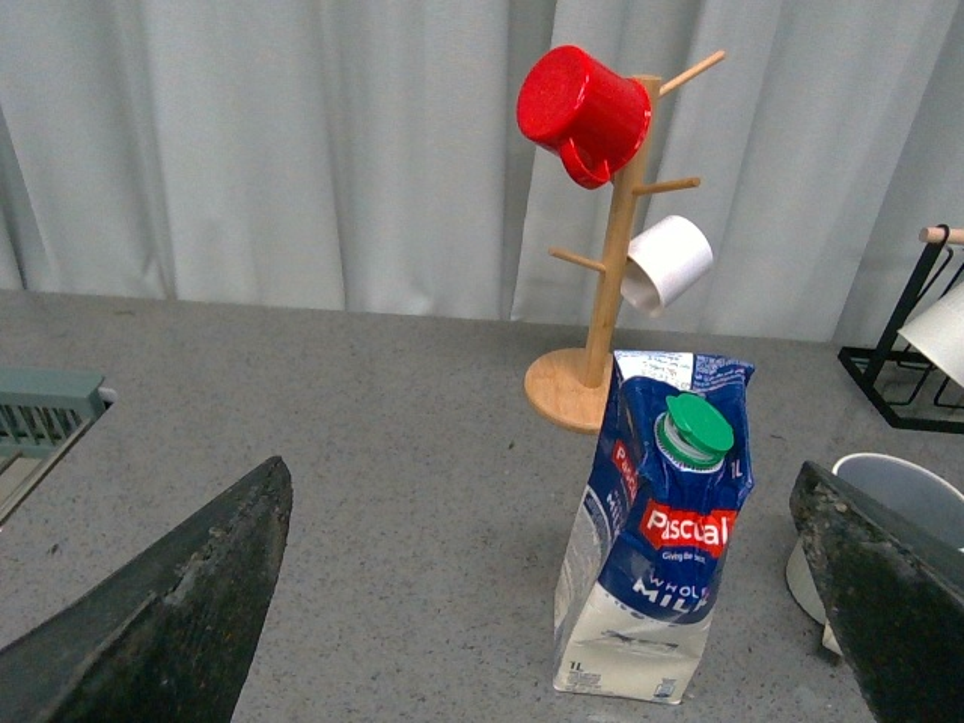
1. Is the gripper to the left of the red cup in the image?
yes
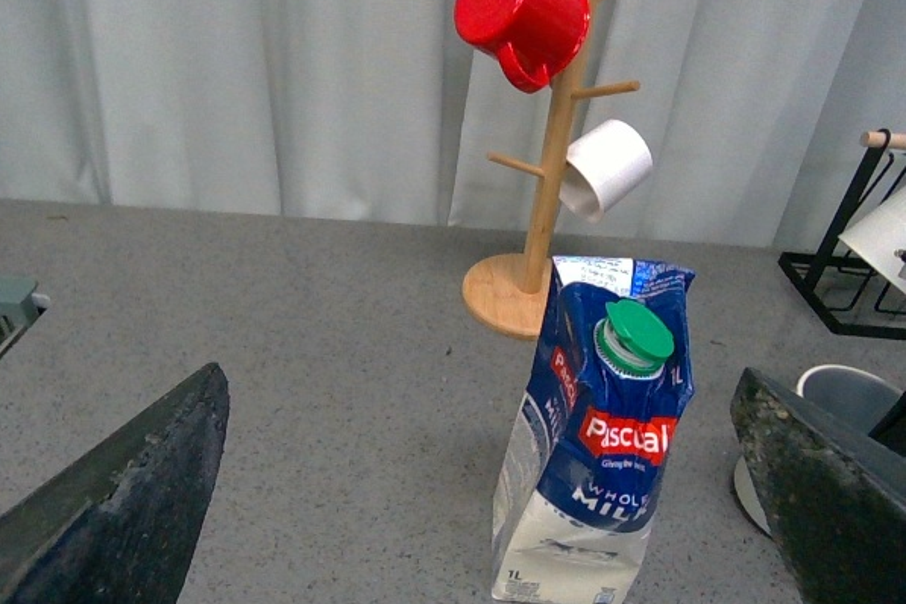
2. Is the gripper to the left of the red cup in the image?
yes
